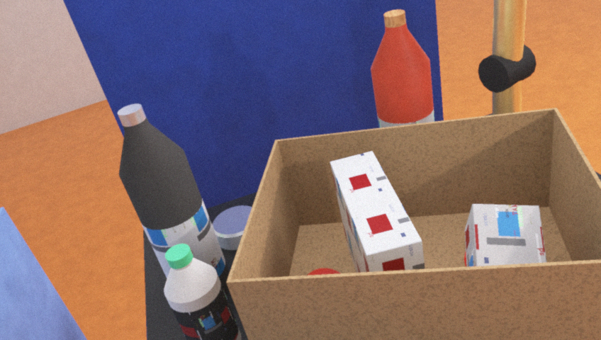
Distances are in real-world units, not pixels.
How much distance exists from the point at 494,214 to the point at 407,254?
0.124m

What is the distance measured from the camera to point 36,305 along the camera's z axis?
0.896m

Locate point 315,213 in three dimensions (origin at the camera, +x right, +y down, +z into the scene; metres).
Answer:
(0.025, 0.072, 0.866)

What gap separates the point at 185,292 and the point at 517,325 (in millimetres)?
369

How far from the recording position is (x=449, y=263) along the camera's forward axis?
74.1 centimetres

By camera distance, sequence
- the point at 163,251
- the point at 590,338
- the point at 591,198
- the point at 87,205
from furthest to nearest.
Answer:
the point at 87,205, the point at 163,251, the point at 591,198, the point at 590,338

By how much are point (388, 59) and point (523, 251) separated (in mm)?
329

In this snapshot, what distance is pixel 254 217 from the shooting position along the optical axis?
656mm

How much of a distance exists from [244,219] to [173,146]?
24.3 centimetres

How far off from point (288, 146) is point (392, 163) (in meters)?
0.161

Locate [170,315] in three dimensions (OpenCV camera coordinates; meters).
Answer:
(-0.192, 0.215, 0.773)

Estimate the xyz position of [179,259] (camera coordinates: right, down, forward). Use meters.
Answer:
(-0.141, 0.105, 0.612)

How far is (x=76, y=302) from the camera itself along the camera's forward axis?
2.112 meters

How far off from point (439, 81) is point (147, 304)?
885 mm

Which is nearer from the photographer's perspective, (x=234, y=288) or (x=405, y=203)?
(x=234, y=288)

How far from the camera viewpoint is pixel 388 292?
0.531 meters

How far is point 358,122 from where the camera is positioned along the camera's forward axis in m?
1.305

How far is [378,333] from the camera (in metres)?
0.568

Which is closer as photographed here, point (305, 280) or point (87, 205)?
point (305, 280)

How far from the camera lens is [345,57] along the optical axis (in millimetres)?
1212

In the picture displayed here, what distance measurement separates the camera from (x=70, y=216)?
268.8 cm

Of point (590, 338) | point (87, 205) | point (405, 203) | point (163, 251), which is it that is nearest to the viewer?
point (590, 338)

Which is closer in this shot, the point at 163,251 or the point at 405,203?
the point at 163,251
